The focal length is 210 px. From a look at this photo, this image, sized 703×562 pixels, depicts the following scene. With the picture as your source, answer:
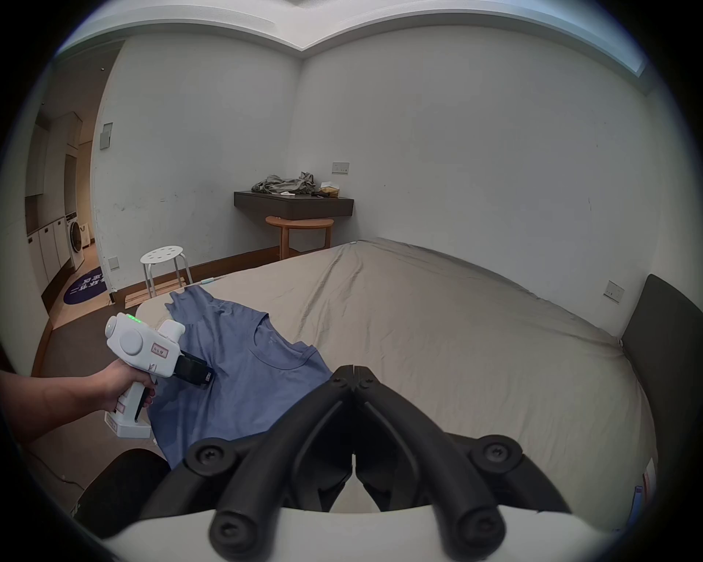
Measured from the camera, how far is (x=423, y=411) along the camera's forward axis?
1.112 ft

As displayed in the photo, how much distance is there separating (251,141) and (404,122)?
140.1cm

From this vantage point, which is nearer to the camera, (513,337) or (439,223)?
(513,337)

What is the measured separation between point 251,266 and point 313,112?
5.600 feet

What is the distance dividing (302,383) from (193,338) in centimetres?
29.0

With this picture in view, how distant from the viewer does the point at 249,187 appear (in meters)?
1.76

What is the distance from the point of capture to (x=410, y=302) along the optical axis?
0.71 meters

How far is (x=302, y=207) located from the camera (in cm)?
125.1

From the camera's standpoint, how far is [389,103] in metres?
1.15

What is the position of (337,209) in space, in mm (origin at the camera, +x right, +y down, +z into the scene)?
(-102, -541, 1506)

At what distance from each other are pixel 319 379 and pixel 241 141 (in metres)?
2.09

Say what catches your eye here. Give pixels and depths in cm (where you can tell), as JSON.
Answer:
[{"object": "dark headboard", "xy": [670, 341]}, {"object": "shirt", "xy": [242, 364], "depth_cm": 37.8}, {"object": "white stool", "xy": [162, 255]}, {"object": "wall shelf", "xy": [293, 202], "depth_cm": 118.5}]

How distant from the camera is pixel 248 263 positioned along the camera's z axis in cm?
206.6

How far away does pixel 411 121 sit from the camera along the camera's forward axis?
111.6cm

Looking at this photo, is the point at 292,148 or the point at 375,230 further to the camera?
the point at 292,148

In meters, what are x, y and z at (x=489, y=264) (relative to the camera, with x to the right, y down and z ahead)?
(0.861, -0.109, 1.113)

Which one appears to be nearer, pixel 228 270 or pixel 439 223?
pixel 439 223

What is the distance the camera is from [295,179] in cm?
153.9
